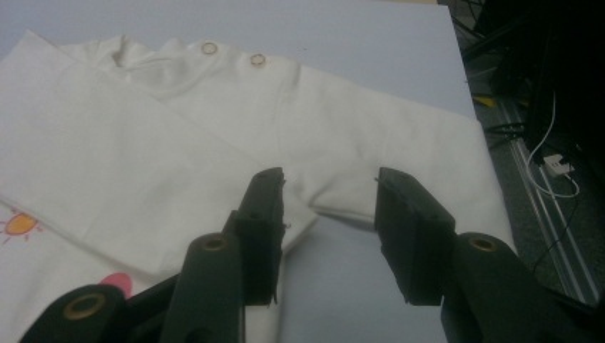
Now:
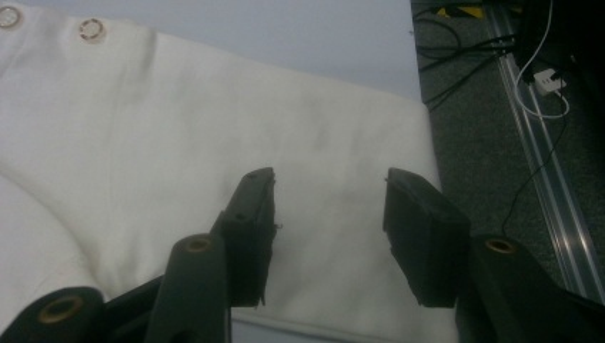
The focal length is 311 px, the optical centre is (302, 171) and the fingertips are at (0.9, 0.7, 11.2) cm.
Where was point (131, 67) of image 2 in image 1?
[286, 82]
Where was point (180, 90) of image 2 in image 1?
[319, 98]
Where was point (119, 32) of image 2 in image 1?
[276, 62]
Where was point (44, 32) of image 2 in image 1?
[230, 58]
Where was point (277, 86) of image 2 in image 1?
[381, 102]
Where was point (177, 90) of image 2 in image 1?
[317, 98]
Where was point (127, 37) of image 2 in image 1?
[282, 66]
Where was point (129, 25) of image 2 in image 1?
[283, 59]
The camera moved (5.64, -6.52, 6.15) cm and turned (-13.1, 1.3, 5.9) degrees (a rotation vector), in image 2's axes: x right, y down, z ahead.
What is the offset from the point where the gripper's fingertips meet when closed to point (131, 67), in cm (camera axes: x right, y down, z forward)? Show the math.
In image 1: (286, 82)
Lens distortion: small
With the camera's turn undone = (286, 82) rotated by (13.1, -1.3, -5.9) degrees = (263, 1)
Parallax in x = 263 - 131 = 132 px
Pixels from centre = 263 - 302 = -39 px
Depth = (focal length × move right - pixels from centre × move ahead) / parallax = (311 × 5.64 - (-39) × 6.15) / 132 = (1754.04 - (-239.85)) / 132 = 1993.89 / 132 = 15.1 cm
Right of the camera = (x - centre x) × depth / focal length = (131 - 302) × 15.1 / 311 = -8.3 cm
Down from the camera = (y - centre y) × depth / focal length = (67 - 171) × 15.1 / 311 = -5.0 cm
From the fingertips = (right, down, depth) - fingertips = (-8.3, -5.0, 15.1) - (0.9, 0.7, 11.2) = (-9.2, -5.7, 3.9) cm
Between the fingers? no
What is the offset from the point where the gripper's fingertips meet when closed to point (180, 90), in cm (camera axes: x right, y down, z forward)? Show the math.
In image 1: (319, 98)
Lens distortion: small
With the camera's turn undone = (319, 98) rotated by (13.1, -1.3, -5.9) degrees = (301, 16)
Parallax in x = 301 - 180 = 121 px
Pixels from centre = 301 - 302 = -1 px
Depth = (focal length × move right - pixels from centre × move ahead) / parallax = (311 × 5.64 - (-1) × 6.15) / 121 = (1754.04 - (-6.15)) / 121 = 1760.19 / 121 = 14.5 cm
Right of the camera = (x - centre x) × depth / focal length = (180 - 302) × 14.5 / 311 = -5.7 cm
Down from the camera = (y - centre y) × depth / focal length = (90 - 171) × 14.5 / 311 = -3.8 cm
From the fingertips = (right, down, depth) - fingertips = (-5.7, -3.8, 14.5) - (0.9, 0.7, 11.2) = (-6.6, -4.5, 3.3) cm
Between the fingers? no
